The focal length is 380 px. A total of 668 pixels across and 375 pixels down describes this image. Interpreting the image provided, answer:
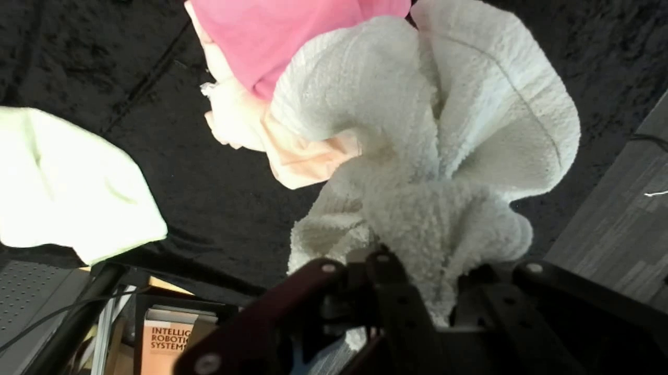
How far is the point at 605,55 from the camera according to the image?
18.31 inches

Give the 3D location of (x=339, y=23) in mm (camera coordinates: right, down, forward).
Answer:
(3, -148, 340)

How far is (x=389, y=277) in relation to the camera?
11.6cm

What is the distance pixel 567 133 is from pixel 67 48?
476 mm

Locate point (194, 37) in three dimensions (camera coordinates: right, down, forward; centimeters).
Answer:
(-15.4, -16.6, 41.7)

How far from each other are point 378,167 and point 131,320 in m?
1.779

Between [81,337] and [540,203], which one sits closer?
[81,337]

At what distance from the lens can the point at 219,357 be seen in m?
0.083

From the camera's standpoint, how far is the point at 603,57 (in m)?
0.466

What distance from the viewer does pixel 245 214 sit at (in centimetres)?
51.5

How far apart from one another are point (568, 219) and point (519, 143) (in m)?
0.491

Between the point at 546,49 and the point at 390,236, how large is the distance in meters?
0.436

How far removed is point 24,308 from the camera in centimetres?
107.5

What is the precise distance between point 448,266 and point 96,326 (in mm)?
1804

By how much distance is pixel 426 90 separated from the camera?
15.8cm

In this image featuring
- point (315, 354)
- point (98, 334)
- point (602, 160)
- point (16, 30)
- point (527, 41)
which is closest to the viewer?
point (315, 354)

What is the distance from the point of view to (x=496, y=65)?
0.147 metres

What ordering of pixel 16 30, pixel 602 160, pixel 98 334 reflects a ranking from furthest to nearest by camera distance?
pixel 98 334 → pixel 602 160 → pixel 16 30

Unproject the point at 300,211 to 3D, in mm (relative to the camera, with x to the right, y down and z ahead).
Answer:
(-48, 29, 520)

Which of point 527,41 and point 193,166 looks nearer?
point 527,41

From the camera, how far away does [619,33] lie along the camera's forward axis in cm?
45.5

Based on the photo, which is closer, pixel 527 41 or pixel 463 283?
pixel 463 283

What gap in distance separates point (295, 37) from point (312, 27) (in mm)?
18
